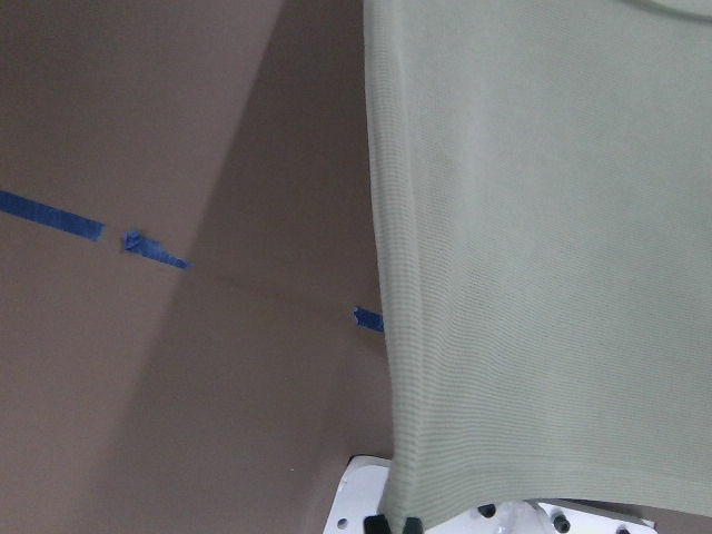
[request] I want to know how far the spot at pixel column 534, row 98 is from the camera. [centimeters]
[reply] 31.0 centimeters
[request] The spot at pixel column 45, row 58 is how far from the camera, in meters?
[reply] 0.253 meters
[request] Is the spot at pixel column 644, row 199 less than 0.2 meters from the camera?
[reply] No
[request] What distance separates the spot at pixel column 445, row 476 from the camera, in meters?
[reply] 0.195 meters
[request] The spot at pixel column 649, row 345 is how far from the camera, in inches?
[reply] 12.1 inches
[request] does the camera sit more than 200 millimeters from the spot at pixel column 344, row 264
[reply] Yes
